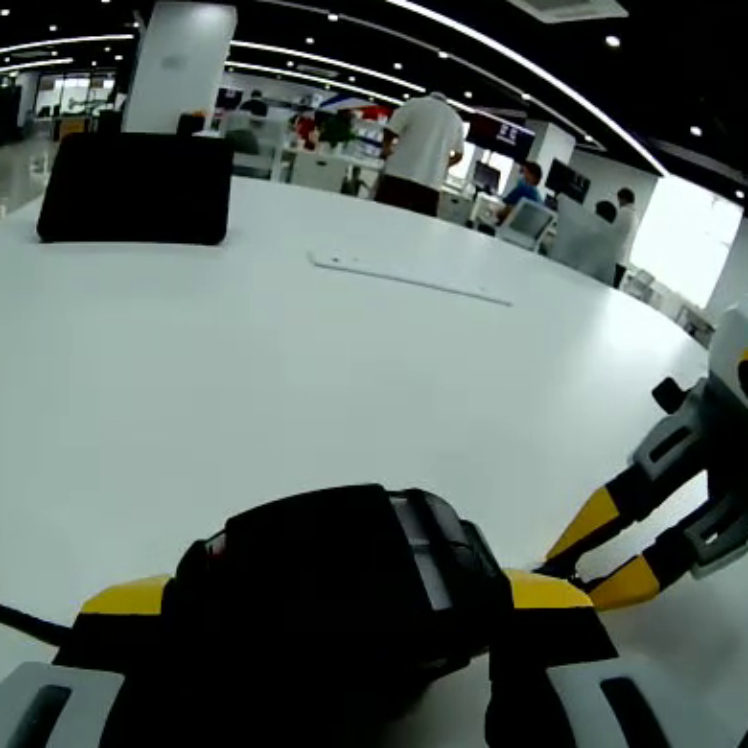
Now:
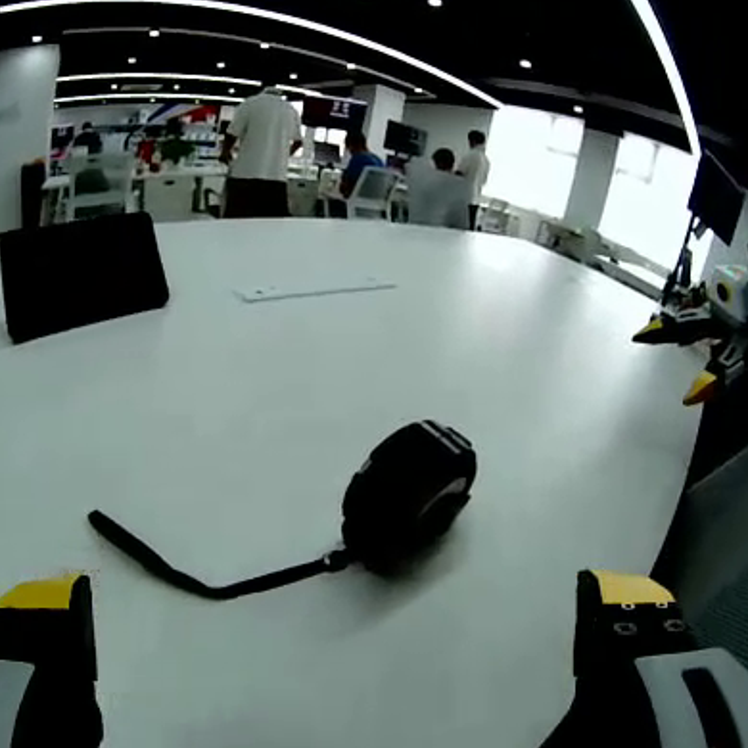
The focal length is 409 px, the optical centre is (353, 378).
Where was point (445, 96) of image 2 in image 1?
[614, 151]
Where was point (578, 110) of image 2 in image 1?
[739, 195]
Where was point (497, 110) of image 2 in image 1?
[661, 177]
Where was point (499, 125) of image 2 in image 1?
[660, 194]
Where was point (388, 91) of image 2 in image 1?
[559, 132]
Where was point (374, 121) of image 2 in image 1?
[541, 157]
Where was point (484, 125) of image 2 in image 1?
[644, 189]
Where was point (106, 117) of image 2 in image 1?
[278, 92]
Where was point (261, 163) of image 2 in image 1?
[417, 167]
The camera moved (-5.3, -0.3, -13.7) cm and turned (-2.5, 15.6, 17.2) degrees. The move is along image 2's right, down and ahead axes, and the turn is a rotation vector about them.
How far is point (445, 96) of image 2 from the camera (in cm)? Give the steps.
Match in image 1: (614, 151)
Lens distortion: too large to triangulate
Depth by eye: about 554.6 cm
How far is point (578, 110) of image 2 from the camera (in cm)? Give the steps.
Match in image 1: (739, 195)
Lens distortion: too large to triangulate
Depth by eye: about 421.3 cm
